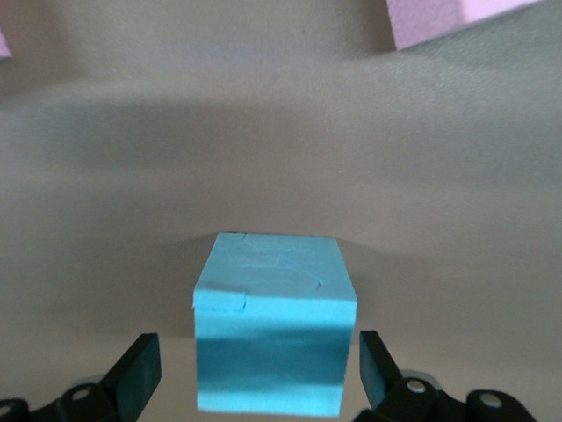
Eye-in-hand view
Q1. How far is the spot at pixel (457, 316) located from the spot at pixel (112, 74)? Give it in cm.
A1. around 22 cm

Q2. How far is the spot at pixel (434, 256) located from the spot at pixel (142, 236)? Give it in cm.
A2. around 16 cm

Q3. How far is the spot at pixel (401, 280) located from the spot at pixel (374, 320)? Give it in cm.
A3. around 3 cm

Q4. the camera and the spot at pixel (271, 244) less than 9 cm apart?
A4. no

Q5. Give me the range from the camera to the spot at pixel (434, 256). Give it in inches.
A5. around 7 in

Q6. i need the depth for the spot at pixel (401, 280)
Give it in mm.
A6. around 186 mm

